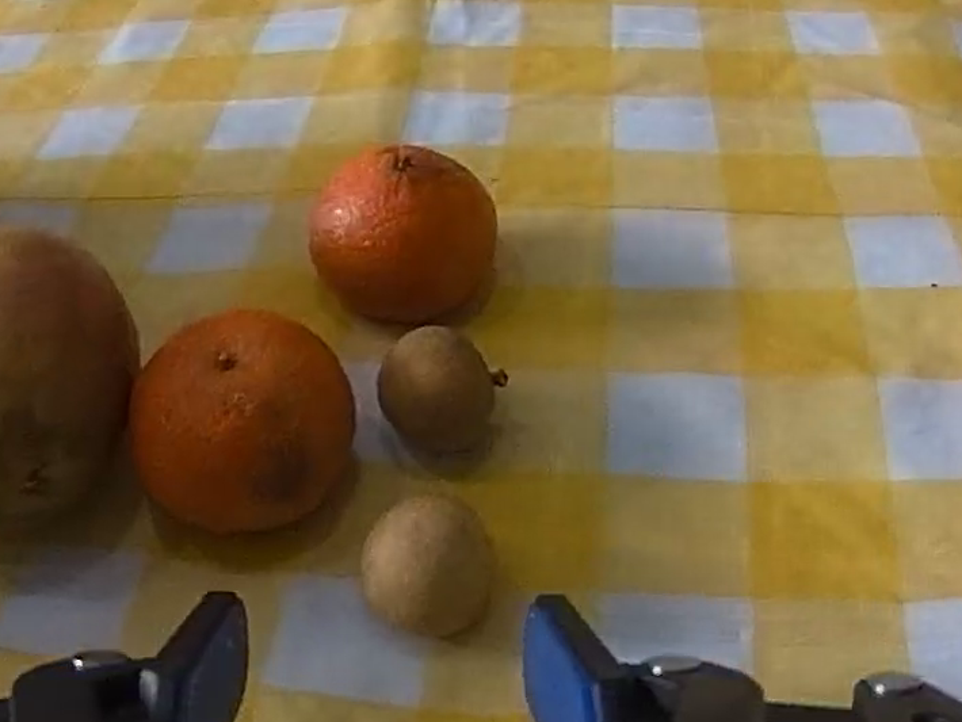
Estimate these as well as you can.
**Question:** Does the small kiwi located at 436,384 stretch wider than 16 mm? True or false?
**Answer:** True

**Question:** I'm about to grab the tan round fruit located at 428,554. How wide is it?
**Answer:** About 2.5 cm

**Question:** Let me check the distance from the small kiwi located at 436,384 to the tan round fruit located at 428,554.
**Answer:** About 4.1 cm

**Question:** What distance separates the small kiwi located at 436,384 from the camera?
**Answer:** About 20.8 cm

